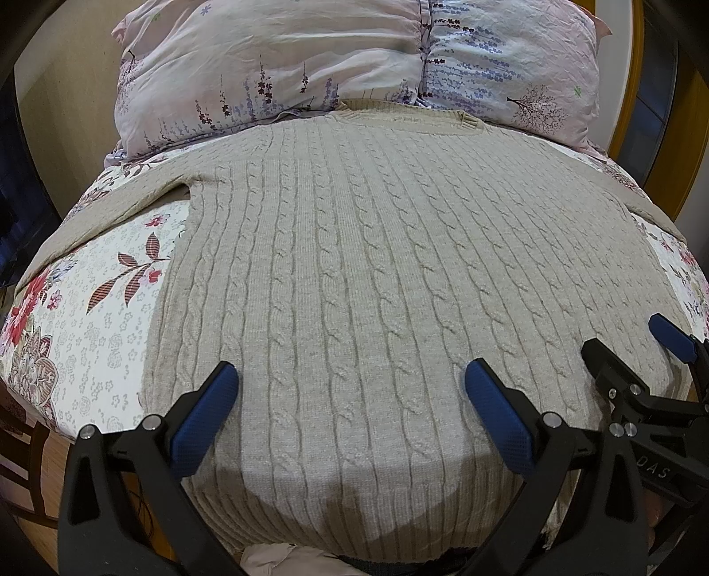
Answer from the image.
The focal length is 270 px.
the spot at x=389, y=282 distance from viewpoint	14 cm
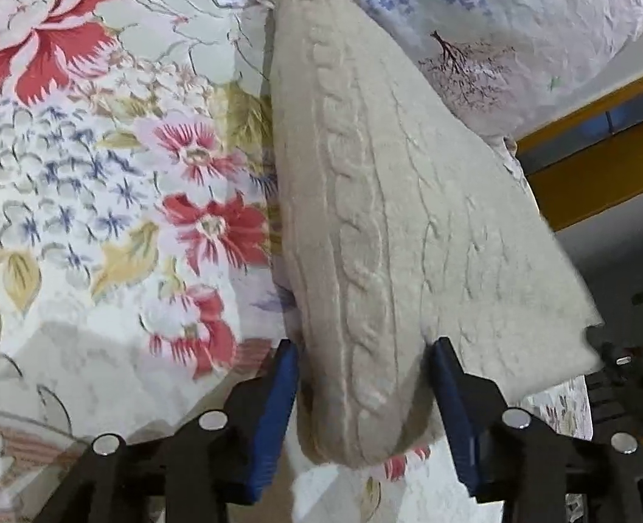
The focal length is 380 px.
the spot at x=104, y=14 distance from viewpoint	12 cm
